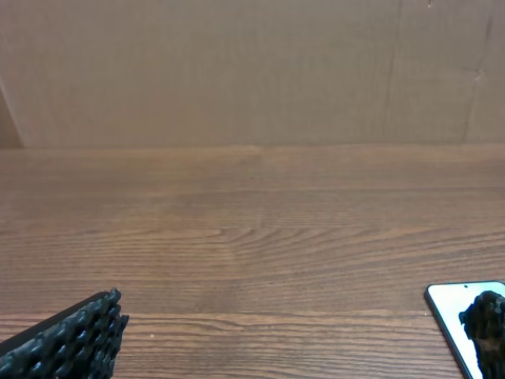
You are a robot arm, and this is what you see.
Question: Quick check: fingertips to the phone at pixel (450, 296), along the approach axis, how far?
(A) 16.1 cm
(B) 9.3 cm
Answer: A

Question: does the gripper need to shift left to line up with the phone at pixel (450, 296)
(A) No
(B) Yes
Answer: A

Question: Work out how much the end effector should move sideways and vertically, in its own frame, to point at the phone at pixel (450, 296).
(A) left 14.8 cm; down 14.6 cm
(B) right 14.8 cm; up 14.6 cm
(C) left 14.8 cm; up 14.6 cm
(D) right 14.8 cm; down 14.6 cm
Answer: D

